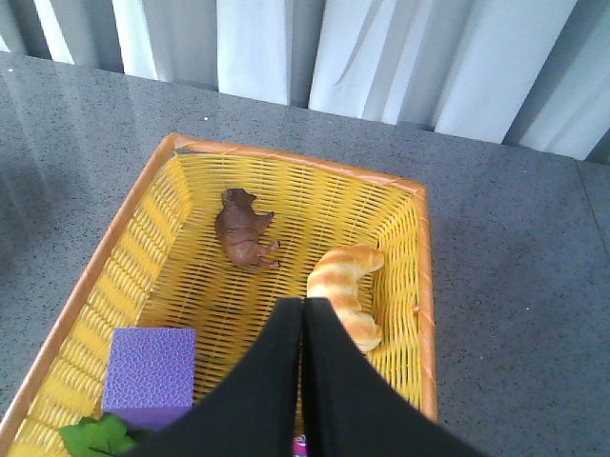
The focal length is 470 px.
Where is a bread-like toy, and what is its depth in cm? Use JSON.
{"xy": [334, 278], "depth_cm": 43.8}
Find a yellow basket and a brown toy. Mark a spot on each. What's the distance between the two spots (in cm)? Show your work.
Yellow basket: at (159, 271), depth ~ 45.8 cm
Brown toy: at (240, 228), depth ~ 47.4 cm
Gap across the image ~ 8.7 cm
Depth gap = 47.4 - 45.8 = 1.6 cm
Distance = sqrt(gap across the image**2 + depth gap**2) = sqrt(8.7**2 + 1.6**2) = 8.8 cm
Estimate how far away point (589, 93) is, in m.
0.589
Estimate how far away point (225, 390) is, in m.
0.072
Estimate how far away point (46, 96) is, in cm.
62.1
